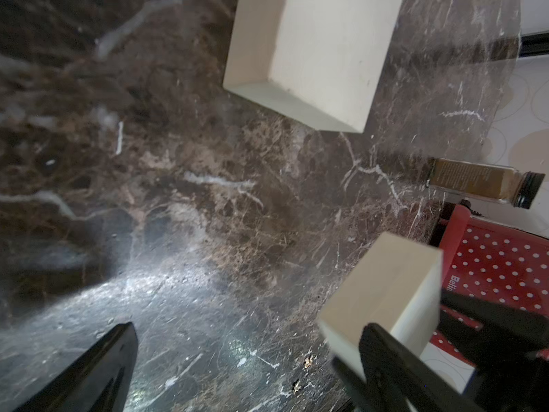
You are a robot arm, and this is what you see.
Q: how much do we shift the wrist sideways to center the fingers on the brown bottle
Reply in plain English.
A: 313 millimeters right or so.
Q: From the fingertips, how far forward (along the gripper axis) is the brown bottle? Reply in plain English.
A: 215 millimeters along the approach axis.
